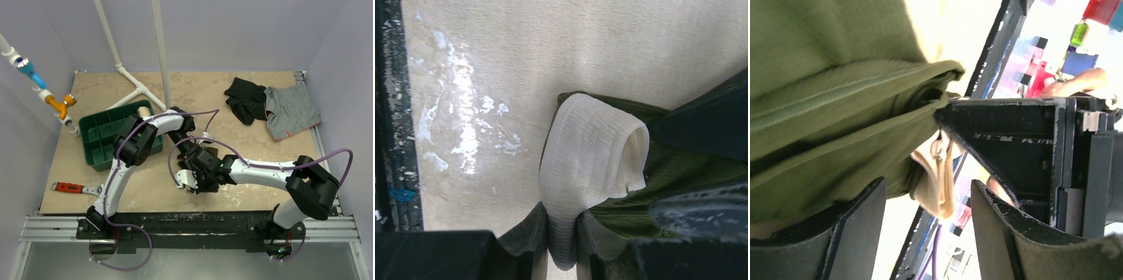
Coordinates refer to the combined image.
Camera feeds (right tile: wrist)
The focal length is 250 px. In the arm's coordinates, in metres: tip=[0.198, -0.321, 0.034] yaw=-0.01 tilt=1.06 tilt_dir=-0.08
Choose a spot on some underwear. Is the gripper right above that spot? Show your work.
Underwear: at (788, 111)
Where the gripper would land: (896, 167)
Offset right in the picture: about -0.036 m
Offset up in the picture: about 0.077 m
Picture right, in the arm's axes = (cos(yaw), sin(yaw)) = (cos(-0.01), sin(-0.01)) = (1.000, -0.010)
Picture up, in the arm's axes = (-sin(yaw), cos(yaw)) = (0.010, 1.000)
Move = offset right * picture right + offset up * picture up = -0.036 * (1.000, -0.010) + 0.077 * (0.010, 1.000) = (-0.035, 0.077) m
Target = tip + move = (0.198, -0.321) + (-0.035, 0.077) = (0.163, -0.244) m
Distance to move = sqrt((-0.035)^2 + 0.077^2) = 0.085 m
Lined up (within 0.02 m)? 0.085 >= 0.02, so no
